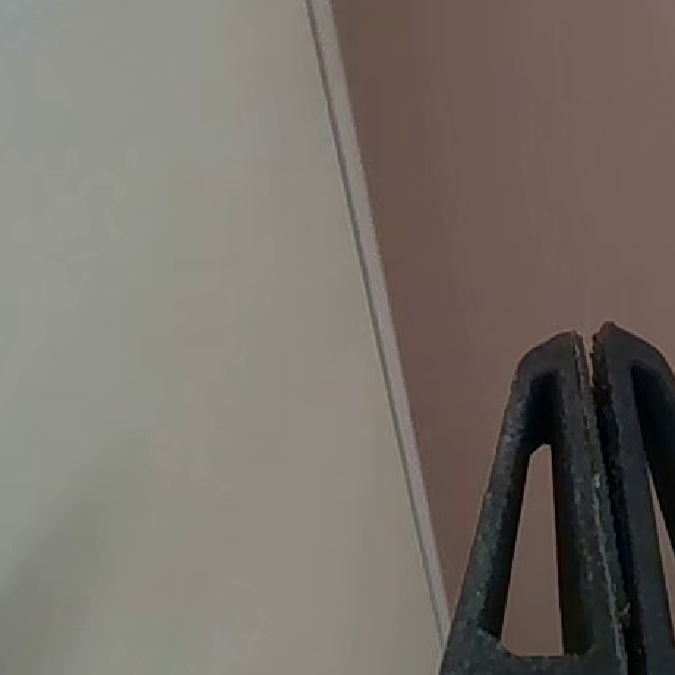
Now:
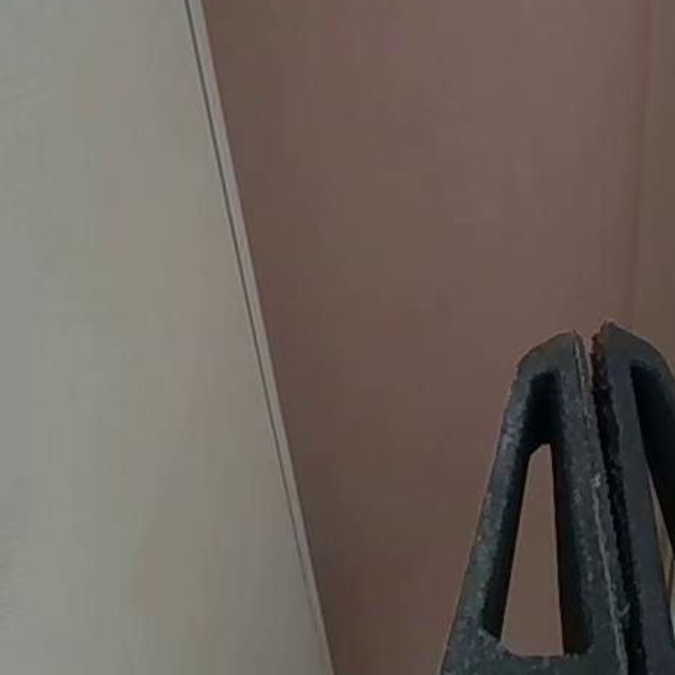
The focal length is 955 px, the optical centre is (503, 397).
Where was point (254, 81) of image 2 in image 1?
[417, 210]
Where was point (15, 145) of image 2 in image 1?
[157, 509]
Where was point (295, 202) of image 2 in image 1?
[459, 326]
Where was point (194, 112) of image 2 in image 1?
[353, 297]
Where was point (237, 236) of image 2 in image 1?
[399, 396]
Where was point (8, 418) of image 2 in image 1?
out of view
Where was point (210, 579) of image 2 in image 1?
out of view
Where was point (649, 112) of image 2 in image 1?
out of view
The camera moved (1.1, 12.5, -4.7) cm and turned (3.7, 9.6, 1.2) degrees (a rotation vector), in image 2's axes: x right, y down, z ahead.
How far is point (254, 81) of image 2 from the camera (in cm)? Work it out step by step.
Match in image 1: (417, 210)
Lens distortion: small
Corrected for the turn = (417, 210) rotated by (-3.7, -9.6, -1.2) degrees = (250, 272)
Parallax in y = 272 - 81 = 191 px
Pixels from centre = 272 - 397 = -125 px
Depth = (focal length · move down - pixels from centre · move ahead) / parallax = (955 · 12.5 - (-125) · (-4.7)) / 191 = (11937.5 - 587.5) / 191 = 11350 / 191 = 59.4 cm
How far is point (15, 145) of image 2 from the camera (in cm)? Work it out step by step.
Match in image 1: (157, 509)
Lens distortion: small
Corrected for the turn = (157, 509) rotated by (-3.7, -9.6, -1.2) degrees = (-39, 594)
Parallax in y = 594 - 145 = 449 px
Pixels from centre = 594 - 397 = 197 px
Depth = (focal length · move down - pixels from centre · move ahead) / parallax = (955 · 12.5 - 197 · (-4.7)) / 449 = (11937.5 - (-925.9)) / 449 = 12863.4 / 449 = 28.6 cm
